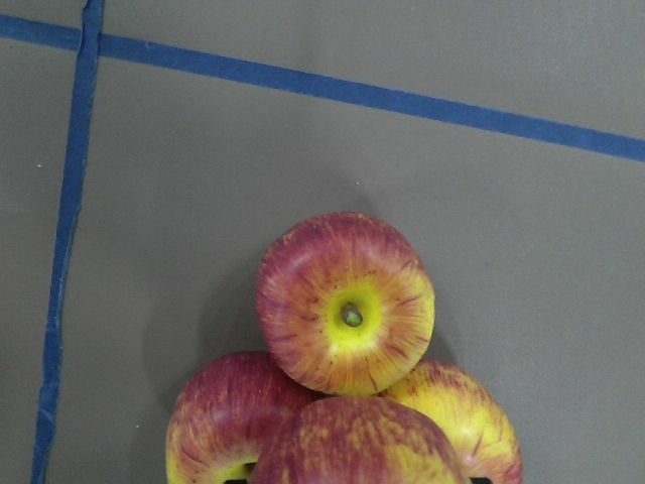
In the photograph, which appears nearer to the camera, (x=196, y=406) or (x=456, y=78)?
(x=196, y=406)

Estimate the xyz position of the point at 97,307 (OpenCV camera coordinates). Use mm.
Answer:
(-105, 29, 217)

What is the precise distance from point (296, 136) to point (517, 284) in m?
0.125

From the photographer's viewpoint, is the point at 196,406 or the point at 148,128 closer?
the point at 196,406

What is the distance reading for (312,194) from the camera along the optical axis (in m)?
0.214

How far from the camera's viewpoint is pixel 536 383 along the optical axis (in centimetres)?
22.8

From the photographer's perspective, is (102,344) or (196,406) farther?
(102,344)

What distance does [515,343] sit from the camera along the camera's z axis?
0.225 metres

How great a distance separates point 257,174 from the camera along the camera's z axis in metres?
0.212

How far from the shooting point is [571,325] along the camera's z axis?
22.5 centimetres

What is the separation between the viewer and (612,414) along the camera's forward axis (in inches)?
9.14

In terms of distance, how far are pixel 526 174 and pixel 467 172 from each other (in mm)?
28

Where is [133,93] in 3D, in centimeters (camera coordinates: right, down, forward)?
(-8.4, -6.7, 20.7)

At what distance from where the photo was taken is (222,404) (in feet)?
0.561

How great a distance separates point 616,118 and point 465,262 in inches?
3.75

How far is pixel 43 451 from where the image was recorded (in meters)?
0.225

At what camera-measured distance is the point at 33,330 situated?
21.7cm

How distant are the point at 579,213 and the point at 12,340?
0.272m

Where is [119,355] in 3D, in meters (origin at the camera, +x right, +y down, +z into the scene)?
(-0.096, 0.053, 0.220)

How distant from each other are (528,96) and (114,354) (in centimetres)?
22.5

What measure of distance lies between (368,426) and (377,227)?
69 millimetres
